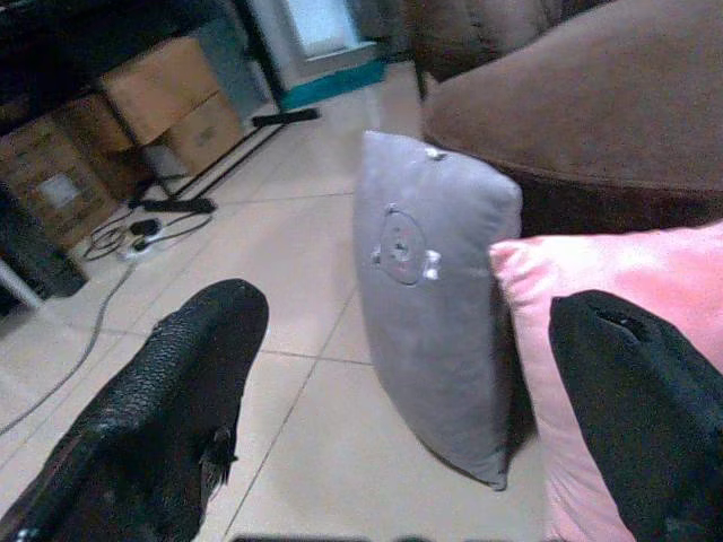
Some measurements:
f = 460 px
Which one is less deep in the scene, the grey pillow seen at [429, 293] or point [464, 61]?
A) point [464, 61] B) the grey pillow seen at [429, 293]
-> B) the grey pillow seen at [429, 293]
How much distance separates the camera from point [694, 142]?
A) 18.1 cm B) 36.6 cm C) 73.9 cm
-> B) 36.6 cm
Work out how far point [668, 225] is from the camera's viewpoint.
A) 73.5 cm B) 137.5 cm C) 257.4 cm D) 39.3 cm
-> D) 39.3 cm
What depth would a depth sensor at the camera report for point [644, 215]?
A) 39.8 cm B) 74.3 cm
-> A) 39.8 cm
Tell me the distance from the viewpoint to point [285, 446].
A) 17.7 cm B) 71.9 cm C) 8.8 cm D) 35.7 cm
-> B) 71.9 cm
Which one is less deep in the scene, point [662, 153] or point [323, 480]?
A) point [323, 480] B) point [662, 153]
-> B) point [662, 153]
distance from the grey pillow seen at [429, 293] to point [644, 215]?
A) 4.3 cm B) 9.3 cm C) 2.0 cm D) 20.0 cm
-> D) 20.0 cm
